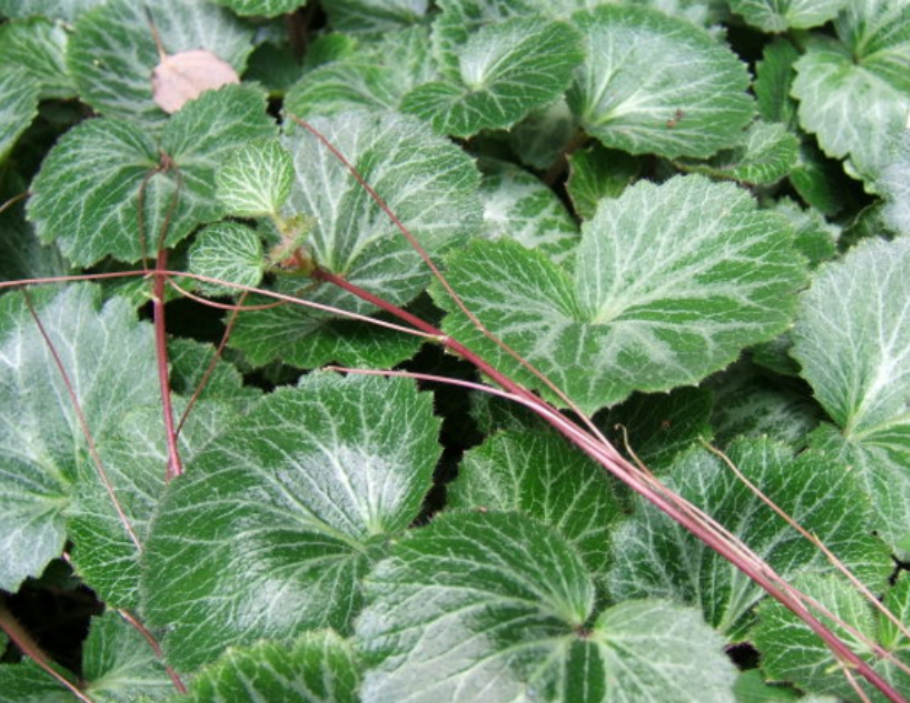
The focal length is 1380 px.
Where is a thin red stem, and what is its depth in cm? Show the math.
Position in the image: (81, 422)
Edges: (26, 292), (139, 550)
Size in the image = sqrt((139 - 26)**2 + (550 - 292)**2) = 282 px
Physical size ~ 4.5 cm
Distance = focal length * physical size / size in the image = 1380 * 4.5 / 282 = 22.0 cm
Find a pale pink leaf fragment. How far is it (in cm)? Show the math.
Position in the image: (189, 77)
Edges: (152, 90), (229, 64)
Size in the image = sqrt((229 - 152)**2 + (90 - 64)**2) = 81 px
Physical size ~ 1.7 cm
Distance = focal length * physical size / size in the image = 1380 * 1.7 / 81 = 29.0 cm
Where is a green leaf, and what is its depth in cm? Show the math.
Position in the image: (635, 292)
Edges: (447, 332), (797, 257)
Size in the image = sqrt((797 - 447)**2 + (332 - 257)**2) = 358 px
Physical size ~ 5.6 cm
Distance = focal length * physical size / size in the image = 1380 * 5.6 / 358 = 21.6 cm
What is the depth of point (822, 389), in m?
0.22
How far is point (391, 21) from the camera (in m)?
0.30
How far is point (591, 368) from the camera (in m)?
0.21
